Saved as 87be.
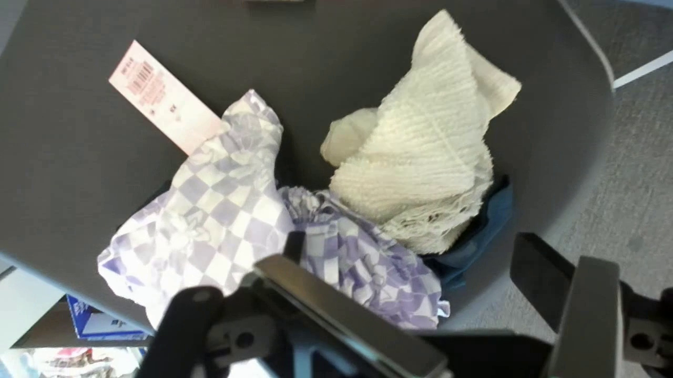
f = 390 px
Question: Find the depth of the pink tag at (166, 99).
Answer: 30.1 centimetres

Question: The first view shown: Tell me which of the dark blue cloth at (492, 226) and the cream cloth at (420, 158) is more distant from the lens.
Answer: the dark blue cloth

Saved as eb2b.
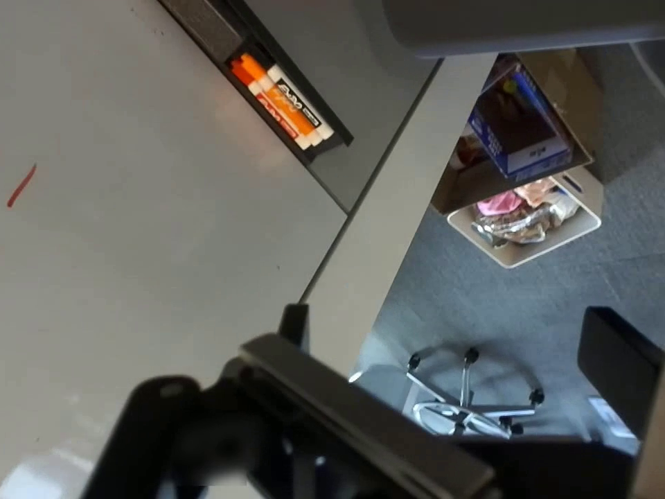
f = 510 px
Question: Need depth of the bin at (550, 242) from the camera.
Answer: 161.1 centimetres

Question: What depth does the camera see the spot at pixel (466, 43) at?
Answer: 59.2 centimetres

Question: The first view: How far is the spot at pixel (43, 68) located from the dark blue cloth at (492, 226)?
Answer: 36.8 centimetres

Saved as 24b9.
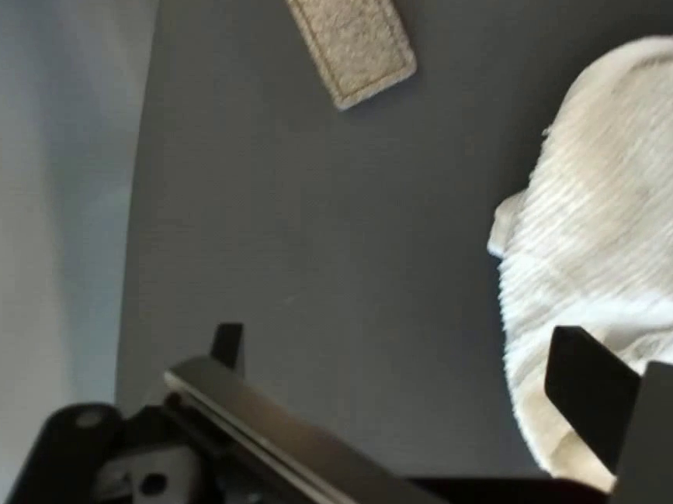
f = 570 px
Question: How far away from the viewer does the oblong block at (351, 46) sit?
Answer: 31.0 centimetres

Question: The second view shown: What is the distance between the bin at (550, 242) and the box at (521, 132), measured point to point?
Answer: 46.9 centimetres

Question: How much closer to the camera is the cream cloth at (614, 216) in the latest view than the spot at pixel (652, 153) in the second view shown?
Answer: 109.8 centimetres

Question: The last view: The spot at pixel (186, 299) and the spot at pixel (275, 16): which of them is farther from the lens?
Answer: the spot at pixel (186, 299)

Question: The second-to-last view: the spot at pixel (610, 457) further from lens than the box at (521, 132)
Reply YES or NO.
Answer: NO

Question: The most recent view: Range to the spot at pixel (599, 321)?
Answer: 32.0 centimetres

